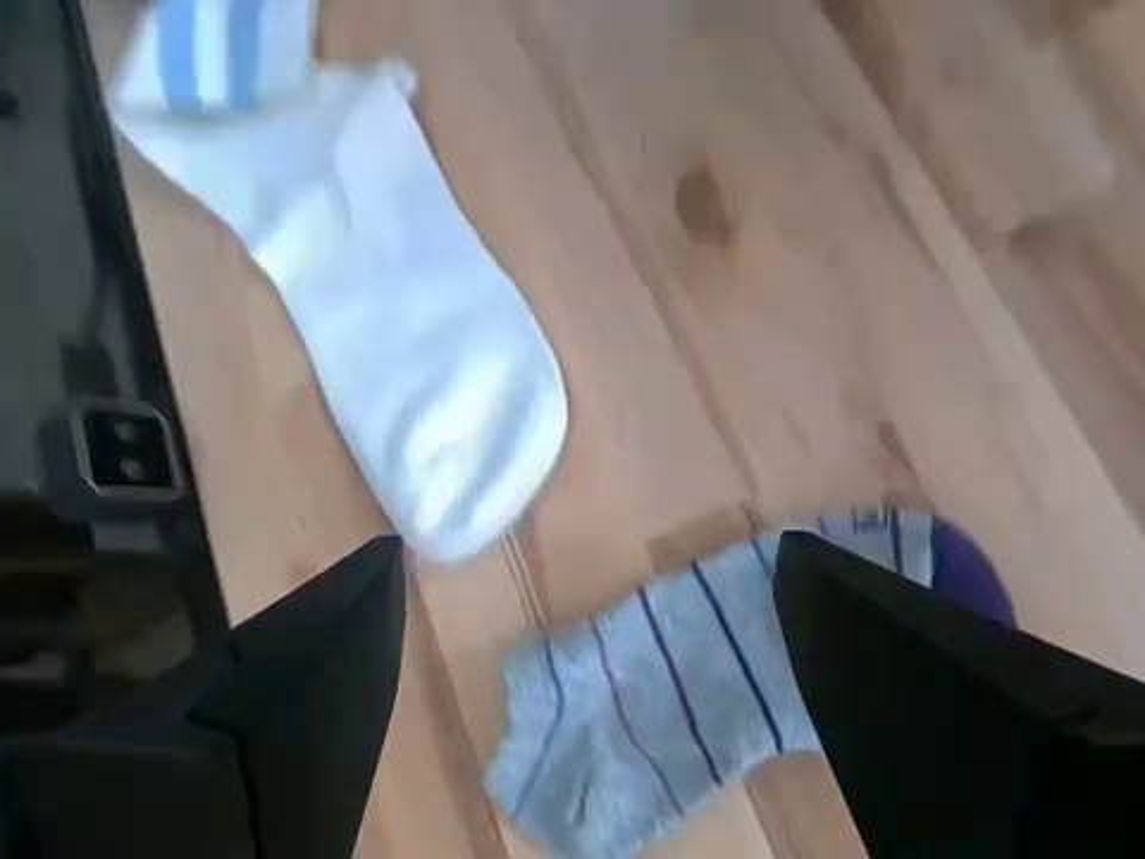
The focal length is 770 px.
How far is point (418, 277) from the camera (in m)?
0.310
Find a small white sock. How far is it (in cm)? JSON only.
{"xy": [316, 175], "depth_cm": 33.8}
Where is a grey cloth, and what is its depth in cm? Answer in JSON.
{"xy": [654, 705], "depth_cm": 23.9}
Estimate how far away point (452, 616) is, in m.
0.285
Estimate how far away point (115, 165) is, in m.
0.397
